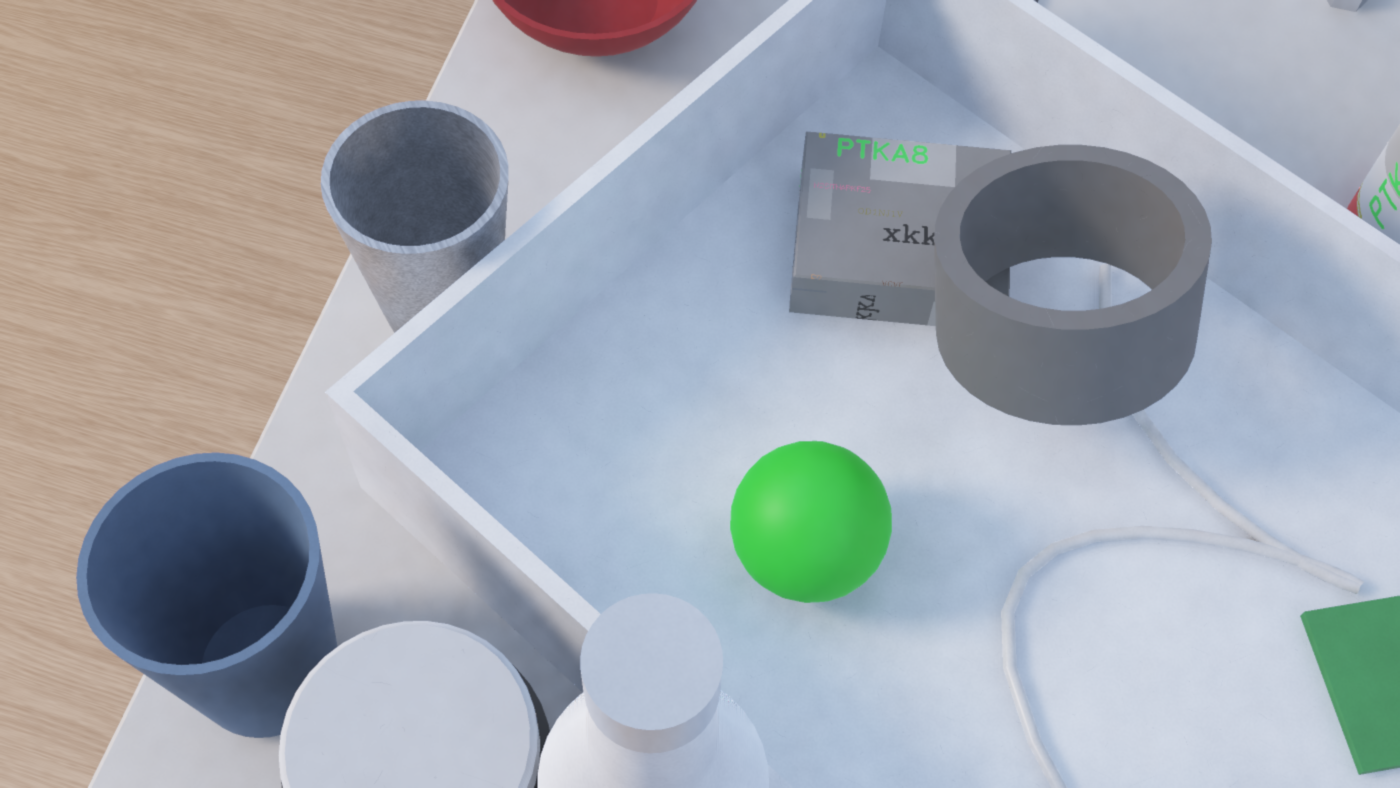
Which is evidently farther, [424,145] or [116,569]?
[424,145]

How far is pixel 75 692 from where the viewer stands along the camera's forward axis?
1.236m

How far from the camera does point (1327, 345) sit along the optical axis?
25.35 inches

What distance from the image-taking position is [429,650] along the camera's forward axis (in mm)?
473

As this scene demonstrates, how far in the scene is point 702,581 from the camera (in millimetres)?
602

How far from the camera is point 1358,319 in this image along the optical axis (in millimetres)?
622

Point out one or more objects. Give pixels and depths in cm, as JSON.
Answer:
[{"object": "ball", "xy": [811, 521], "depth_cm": 55.5}, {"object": "cup", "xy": [416, 200], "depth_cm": 63.6}]

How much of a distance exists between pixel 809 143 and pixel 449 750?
304 millimetres

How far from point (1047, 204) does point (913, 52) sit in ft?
0.409

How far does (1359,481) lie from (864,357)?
19.1 cm

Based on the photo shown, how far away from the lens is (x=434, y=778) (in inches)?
17.96

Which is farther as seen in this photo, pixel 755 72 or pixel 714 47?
pixel 714 47

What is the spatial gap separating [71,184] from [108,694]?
0.473m

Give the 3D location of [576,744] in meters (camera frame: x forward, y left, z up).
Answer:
(0.402, 0.030, -0.085)

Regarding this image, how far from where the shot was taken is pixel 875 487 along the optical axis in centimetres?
56.9

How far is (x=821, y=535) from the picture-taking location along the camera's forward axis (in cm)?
55.5

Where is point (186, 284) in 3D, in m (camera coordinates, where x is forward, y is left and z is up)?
(1.405, 0.434, 0.093)
